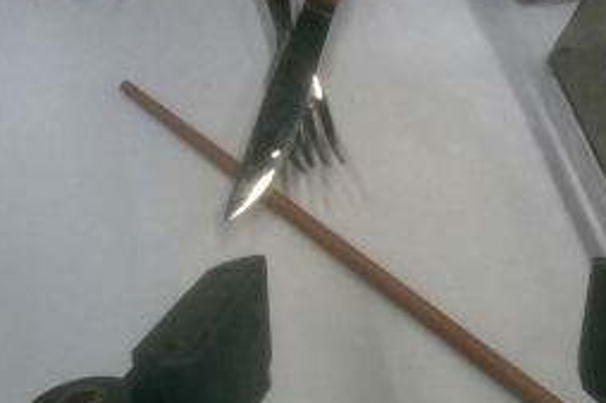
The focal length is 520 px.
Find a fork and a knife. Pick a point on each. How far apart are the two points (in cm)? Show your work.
Fork: pixel (318, 146), depth ≈ 19.7 cm
Knife: pixel (280, 118), depth ≈ 19.1 cm
Difference across the image ≈ 1.6 cm
Depth difference = 19.7 − 19.1 = 0.6 cm
Straight-line distance = √(difference across the image² + depth difference²) = √(1.6² + 0.6²) = 1.7 cm
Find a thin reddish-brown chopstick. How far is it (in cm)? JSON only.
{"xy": [528, 392], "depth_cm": 17.5}
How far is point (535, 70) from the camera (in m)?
0.235
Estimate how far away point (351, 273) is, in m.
0.183
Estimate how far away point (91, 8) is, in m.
0.206
